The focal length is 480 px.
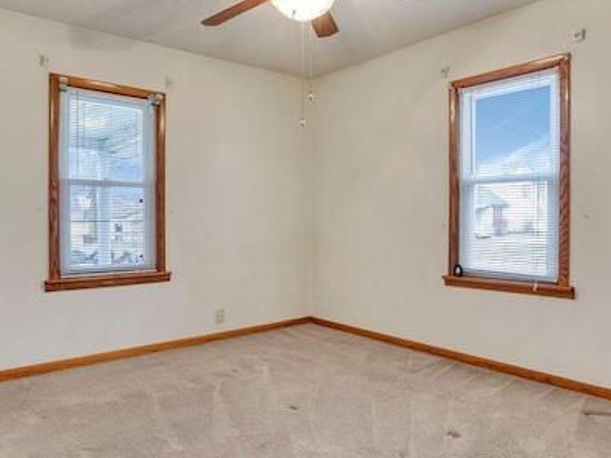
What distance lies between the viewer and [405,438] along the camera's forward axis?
2.52 meters

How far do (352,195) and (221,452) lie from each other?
113 inches

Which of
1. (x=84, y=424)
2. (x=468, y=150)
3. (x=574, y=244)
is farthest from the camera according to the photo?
(x=468, y=150)

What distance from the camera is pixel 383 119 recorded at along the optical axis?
440 cm

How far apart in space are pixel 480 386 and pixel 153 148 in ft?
10.3

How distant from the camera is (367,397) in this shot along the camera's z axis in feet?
10.1

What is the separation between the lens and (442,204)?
3.94 meters

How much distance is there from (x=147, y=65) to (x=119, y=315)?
2108 mm

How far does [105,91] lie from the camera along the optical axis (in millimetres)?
3818

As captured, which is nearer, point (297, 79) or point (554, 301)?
point (554, 301)

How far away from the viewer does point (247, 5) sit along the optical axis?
2.65 metres

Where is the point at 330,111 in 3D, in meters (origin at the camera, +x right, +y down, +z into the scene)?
(0.27, -1.22, 4.92)

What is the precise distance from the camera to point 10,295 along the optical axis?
11.3 ft

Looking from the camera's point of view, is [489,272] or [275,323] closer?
[489,272]

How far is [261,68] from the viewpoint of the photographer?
4768 millimetres

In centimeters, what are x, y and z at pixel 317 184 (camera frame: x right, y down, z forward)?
(13, -48, 513)

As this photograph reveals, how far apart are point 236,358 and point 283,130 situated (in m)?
2.35

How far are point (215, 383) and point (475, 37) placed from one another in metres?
3.22

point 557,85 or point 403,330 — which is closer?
point 557,85

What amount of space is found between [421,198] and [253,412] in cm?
224

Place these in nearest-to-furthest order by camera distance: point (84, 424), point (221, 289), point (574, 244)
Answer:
1. point (84, 424)
2. point (574, 244)
3. point (221, 289)

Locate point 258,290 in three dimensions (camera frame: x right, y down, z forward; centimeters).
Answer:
(-47, 61, 481)

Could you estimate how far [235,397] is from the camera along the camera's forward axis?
311cm
